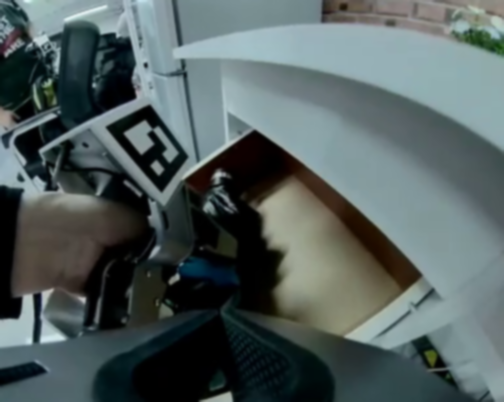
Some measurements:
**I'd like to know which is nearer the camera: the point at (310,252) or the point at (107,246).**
the point at (107,246)

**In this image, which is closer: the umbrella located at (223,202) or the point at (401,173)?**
the point at (401,173)

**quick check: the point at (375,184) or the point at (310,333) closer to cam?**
the point at (310,333)

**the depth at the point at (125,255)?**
0.114 metres

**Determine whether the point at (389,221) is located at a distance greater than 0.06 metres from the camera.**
yes

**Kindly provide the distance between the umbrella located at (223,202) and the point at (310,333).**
0.184 metres

